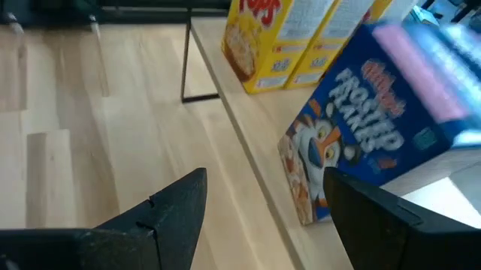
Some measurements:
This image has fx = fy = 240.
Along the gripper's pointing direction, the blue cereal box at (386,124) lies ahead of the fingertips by 1 centimetre.
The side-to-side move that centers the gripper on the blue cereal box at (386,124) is 5 centimetres right.
